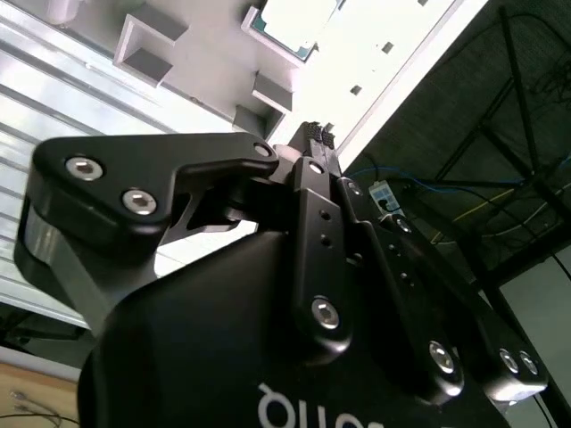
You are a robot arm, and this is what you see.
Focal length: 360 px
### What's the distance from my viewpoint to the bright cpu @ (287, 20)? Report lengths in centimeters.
Estimated at 24.8 centimeters.

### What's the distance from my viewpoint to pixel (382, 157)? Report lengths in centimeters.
Estimated at 125.2 centimeters.

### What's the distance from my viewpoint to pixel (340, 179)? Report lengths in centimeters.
Estimated at 13.8 centimeters.

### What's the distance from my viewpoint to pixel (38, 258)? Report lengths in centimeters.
Estimated at 8.2 centimeters.

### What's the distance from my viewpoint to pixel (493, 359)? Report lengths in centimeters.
Estimated at 9.1 centimeters.

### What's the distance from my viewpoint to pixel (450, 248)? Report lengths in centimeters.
Estimated at 148.0 centimeters.

